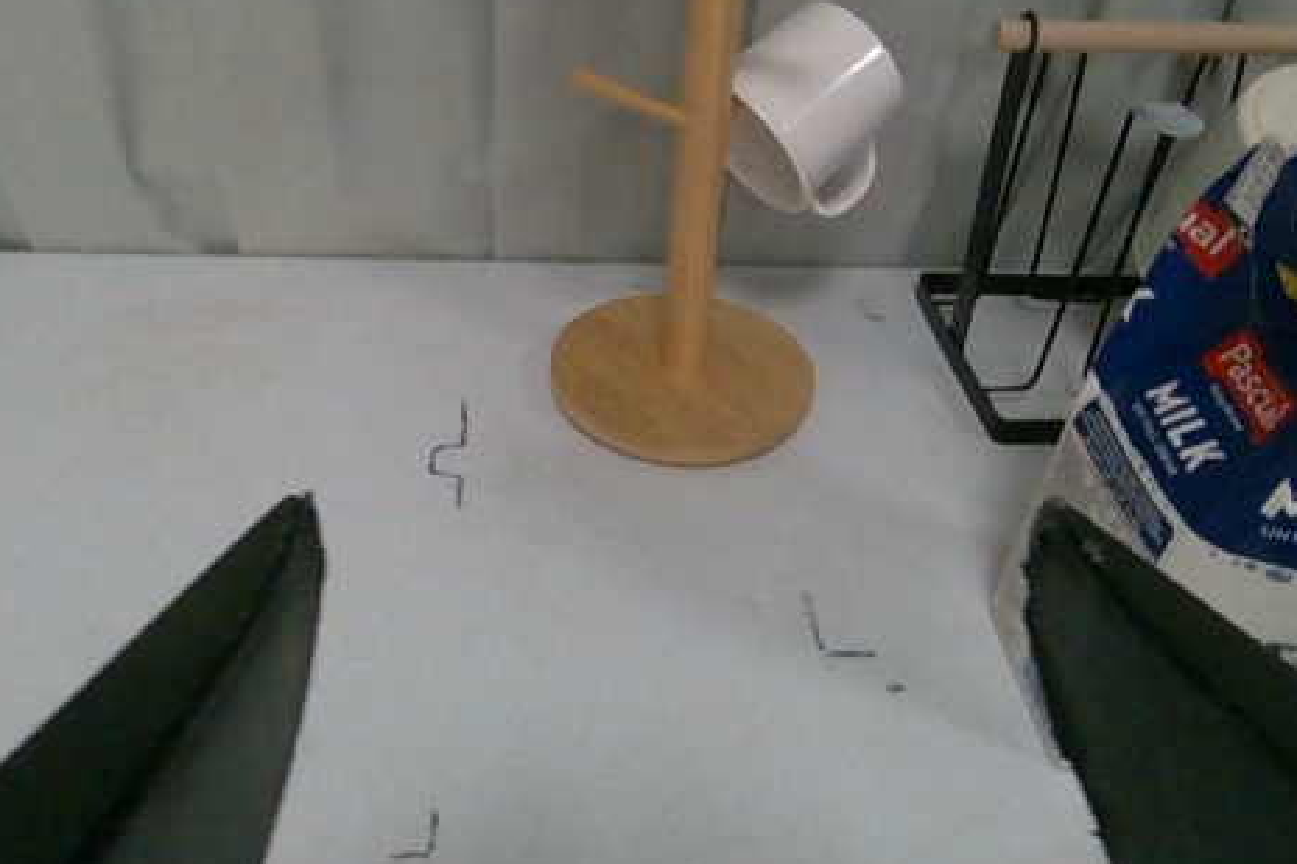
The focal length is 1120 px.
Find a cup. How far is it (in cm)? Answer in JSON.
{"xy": [814, 85], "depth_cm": 46.6}
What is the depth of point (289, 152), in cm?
58.2
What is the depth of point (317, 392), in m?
0.535
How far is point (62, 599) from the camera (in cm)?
42.3
